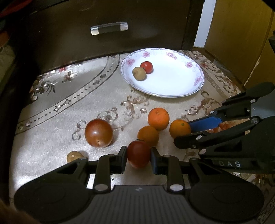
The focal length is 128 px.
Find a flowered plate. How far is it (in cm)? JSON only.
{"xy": [180, 86], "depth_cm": 25.7}
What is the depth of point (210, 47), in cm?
71.5
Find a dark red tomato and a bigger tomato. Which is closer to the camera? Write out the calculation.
Dark red tomato: pixel (138, 153), depth ≈ 13.5 cm
Bigger tomato: pixel (98, 132), depth ≈ 16.5 cm
Compare the depths: 13.5 < 16.5
Closer to the camera: dark red tomato
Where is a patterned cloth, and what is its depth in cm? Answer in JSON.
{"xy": [51, 151], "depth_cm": 17.4}
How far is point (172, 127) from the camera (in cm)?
17.0
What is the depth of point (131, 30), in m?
0.276
